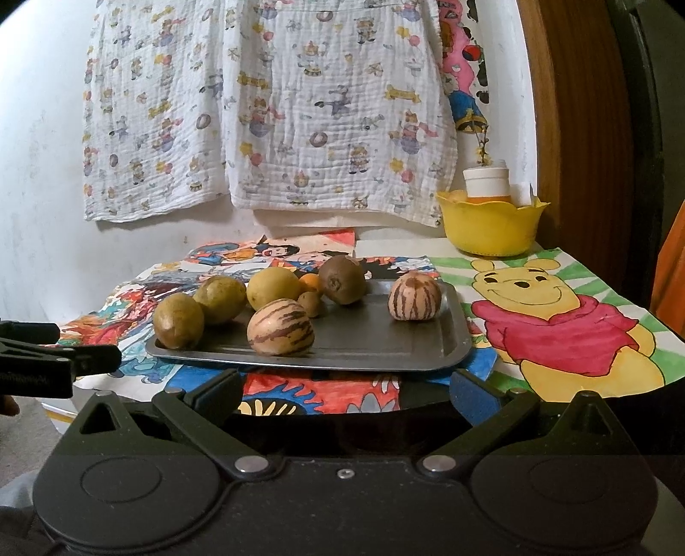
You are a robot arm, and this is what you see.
<question>How much distance separates the camera from the point at x=207, y=158, in inches? Digits only.</question>
<answer>24.0</answer>
<question>In terms of distance from the camera, does the point at x=595, y=162 exceed the point at x=135, y=378? (yes/no)</question>
<answer>Yes</answer>
<question>Which of these two is further from the camera: the point at x=142, y=400, the point at x=154, y=149?</question>
<answer>point at x=154, y=149</answer>
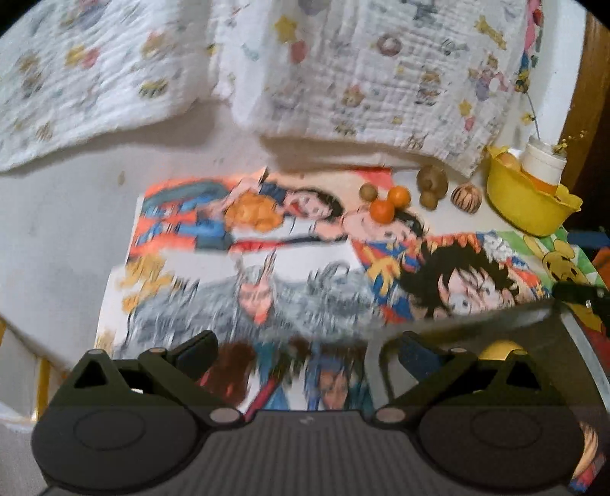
<question>How much distance separates the camera from the point at x=300, y=386, in inches? Digits only.</question>
<answer>7.4</answer>
<question>In terms of distance from the camera, does the point at x=414, y=405 exceed the point at x=150, y=293? (yes/no)</question>
<answer>No</answer>
<question>Which of these two is further from the camera: the point at x=212, y=298, the point at x=307, y=203?</question>
<answer>point at x=307, y=203</answer>
